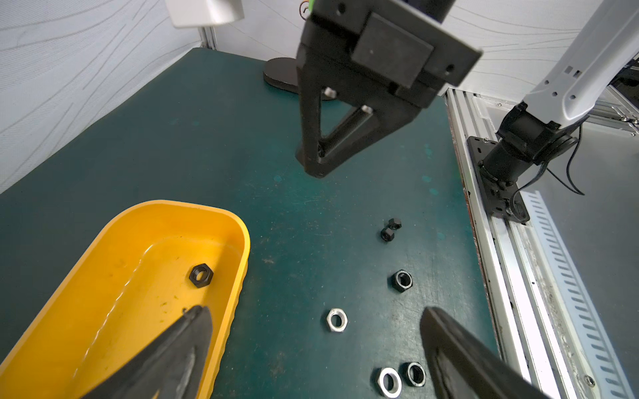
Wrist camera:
Along the approach axis only, how far from the fingertips to the black nut seen at 203,272?
A: 6.0 inches
B: 2.9 inches
Answer: A
What is the remaining forward travel for the fingers to reach the silver nut seen at 335,312?
A: 8.5 inches
B: 4.7 inches
Answer: B
How far laterally do the gripper fingers have to travel to be aligned with the silver nut seen at 335,312?
A: 1.0 inches to the right
B: 1.0 inches to the left
Answer: A
